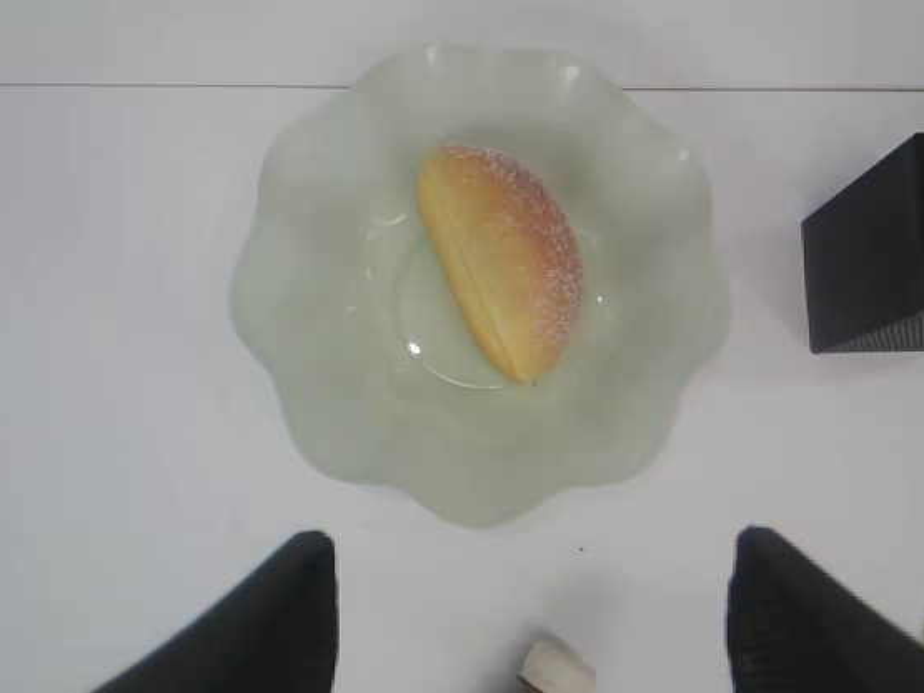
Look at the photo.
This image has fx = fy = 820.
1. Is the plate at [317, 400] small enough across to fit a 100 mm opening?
No.
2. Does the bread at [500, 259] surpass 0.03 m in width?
Yes.
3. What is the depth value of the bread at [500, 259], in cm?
35.8 cm.
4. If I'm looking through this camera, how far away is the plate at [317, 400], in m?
0.364 m.
